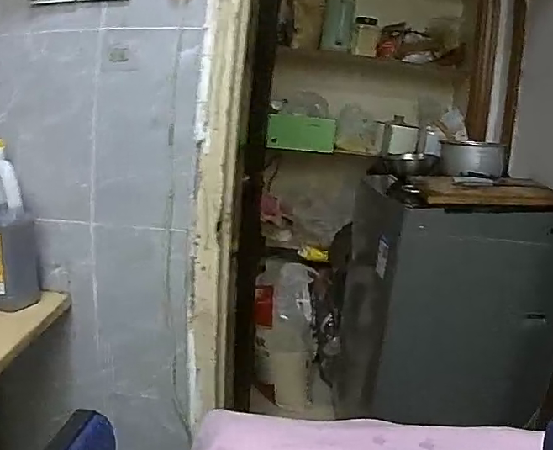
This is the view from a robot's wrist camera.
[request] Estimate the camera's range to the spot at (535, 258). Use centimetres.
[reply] 112.2 cm from the camera.
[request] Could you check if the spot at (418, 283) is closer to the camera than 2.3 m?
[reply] yes
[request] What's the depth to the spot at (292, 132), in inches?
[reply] 73.1 in or so.
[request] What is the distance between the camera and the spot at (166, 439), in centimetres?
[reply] It's 85.2 cm away.
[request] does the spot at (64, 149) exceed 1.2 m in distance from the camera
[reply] no
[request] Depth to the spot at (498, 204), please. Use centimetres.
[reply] Around 111.1 cm.
